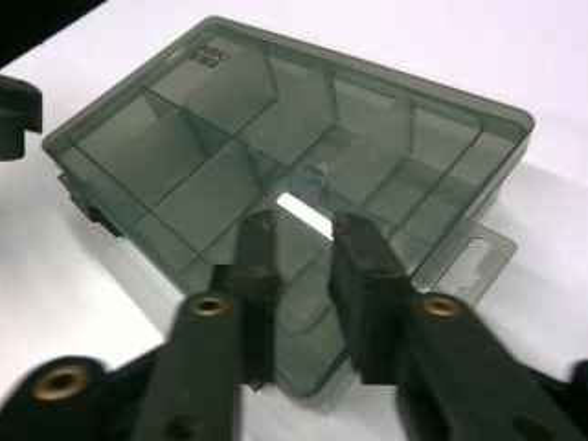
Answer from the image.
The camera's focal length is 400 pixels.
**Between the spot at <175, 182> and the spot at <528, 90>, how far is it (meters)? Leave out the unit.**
0.200

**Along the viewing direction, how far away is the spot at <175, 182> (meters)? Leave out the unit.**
0.226

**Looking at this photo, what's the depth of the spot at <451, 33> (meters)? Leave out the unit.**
0.263

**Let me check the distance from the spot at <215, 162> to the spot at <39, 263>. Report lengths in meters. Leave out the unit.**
0.129

